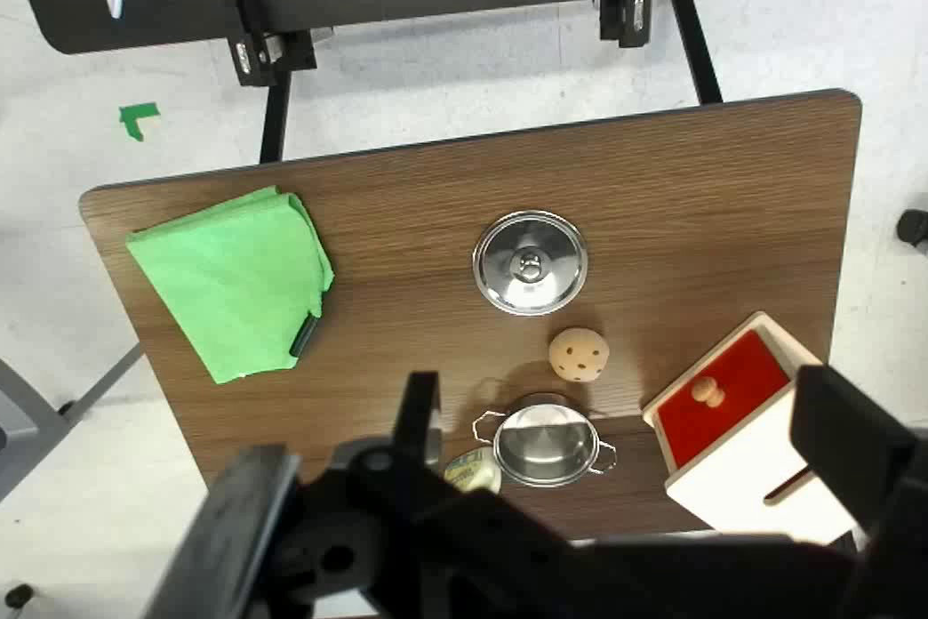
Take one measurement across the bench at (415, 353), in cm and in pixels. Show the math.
Physical size ≈ 62.5 cm
Edges: (160, 387), (836, 298)
Size in pixels = √((836 - 160)² + (387 - 298)²) = 682 px
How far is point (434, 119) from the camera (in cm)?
118.6
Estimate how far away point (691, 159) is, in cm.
51.2
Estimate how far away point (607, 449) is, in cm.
66.0
